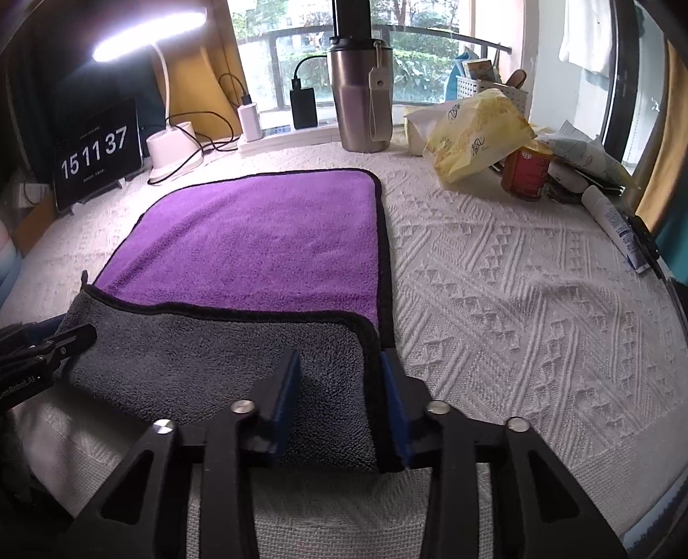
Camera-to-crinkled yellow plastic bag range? Roughly 8.4 in.
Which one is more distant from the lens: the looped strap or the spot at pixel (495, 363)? The looped strap is more distant.
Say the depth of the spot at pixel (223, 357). About 5.4 in from the camera.
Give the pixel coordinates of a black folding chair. I can't tell, because I don't see any black folding chair.
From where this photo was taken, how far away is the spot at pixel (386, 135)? That's 12.8 in.
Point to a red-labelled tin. (527, 171)
